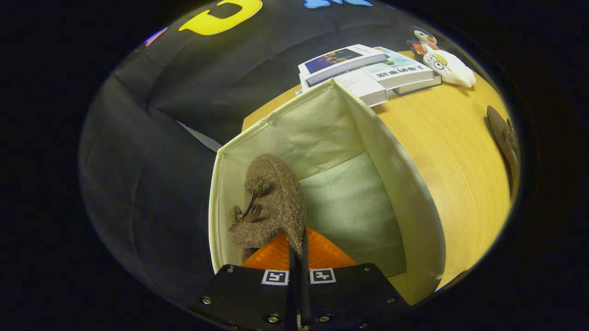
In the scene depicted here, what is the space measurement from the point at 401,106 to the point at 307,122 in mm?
241

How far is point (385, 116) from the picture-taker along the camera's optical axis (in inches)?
10.31

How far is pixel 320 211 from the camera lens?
0.878ft

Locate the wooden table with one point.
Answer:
(459, 161)

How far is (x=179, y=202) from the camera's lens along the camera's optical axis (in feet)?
1.708

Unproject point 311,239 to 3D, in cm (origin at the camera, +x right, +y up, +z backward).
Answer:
(1.0, -6.5, -11.3)

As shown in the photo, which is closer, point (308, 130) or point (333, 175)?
point (308, 130)

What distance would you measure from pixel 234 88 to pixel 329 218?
2.203 feet

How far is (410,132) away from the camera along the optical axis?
8.83 inches

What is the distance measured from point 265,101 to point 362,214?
653mm

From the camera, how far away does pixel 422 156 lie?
20.1 centimetres

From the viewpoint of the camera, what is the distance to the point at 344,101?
0.150 m

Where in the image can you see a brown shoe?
(274, 202)

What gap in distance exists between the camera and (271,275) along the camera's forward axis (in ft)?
0.203

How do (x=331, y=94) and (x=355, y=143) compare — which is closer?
(x=331, y=94)

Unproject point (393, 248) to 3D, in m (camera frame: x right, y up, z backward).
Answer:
(0.148, -0.139, -0.172)

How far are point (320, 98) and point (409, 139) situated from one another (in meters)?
0.200

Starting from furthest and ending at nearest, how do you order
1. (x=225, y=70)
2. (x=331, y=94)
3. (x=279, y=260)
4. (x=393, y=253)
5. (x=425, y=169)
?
1. (x=225, y=70)
2. (x=425, y=169)
3. (x=393, y=253)
4. (x=331, y=94)
5. (x=279, y=260)

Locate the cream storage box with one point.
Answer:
(391,151)

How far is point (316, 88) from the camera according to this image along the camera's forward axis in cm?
13.7
